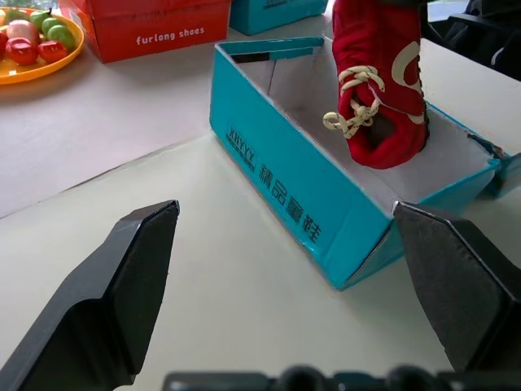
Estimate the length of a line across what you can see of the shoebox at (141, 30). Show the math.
Real size ≈ 20.5 cm
Edge pixels: (85, 30), (226, 30)
Size in pixels = 226 - 85 = 141 px
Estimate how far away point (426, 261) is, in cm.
8.5
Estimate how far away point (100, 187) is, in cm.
29.4
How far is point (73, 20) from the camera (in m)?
0.447
